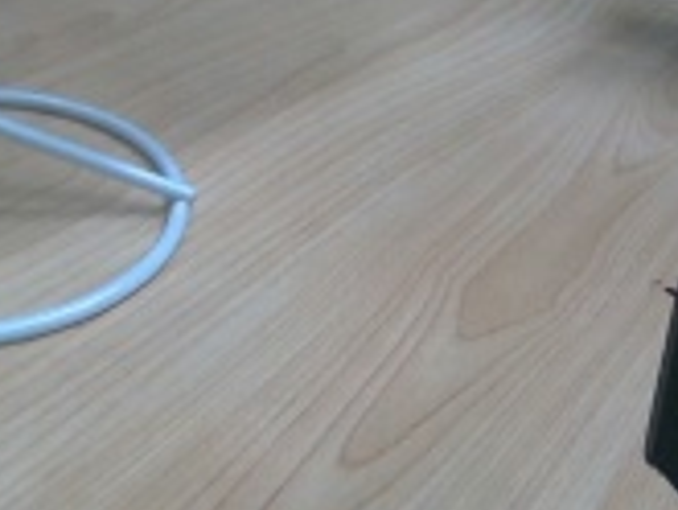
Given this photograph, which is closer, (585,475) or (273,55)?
(585,475)

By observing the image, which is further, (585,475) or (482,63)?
(482,63)

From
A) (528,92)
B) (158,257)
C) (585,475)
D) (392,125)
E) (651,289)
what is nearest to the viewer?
(585,475)

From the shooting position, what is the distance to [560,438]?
0.211m

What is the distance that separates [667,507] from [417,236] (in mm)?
107

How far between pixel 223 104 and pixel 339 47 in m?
0.086

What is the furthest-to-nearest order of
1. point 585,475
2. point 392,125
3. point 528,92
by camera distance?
point 528,92 > point 392,125 > point 585,475

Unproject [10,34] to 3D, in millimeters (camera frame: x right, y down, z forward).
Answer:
(-136, -91, 357)

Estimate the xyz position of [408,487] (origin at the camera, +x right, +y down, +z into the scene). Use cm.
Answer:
(1.4, 4.9, 19.0)

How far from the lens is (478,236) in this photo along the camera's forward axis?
280 mm

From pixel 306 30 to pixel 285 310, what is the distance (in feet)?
0.683

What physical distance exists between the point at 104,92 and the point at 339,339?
0.153 meters

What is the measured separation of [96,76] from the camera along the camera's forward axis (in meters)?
0.334

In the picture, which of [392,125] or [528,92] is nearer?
[392,125]

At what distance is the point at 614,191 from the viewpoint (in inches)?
12.58

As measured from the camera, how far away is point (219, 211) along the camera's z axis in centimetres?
26.8

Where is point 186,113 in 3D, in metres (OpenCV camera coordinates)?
(-0.056, -0.051, 0.319)

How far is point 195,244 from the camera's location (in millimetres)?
251

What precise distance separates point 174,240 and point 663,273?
14.4 cm

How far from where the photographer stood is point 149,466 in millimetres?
182

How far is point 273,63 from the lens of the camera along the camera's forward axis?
0.369 meters

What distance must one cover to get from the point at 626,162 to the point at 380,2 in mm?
169

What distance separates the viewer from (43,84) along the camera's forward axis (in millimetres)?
323
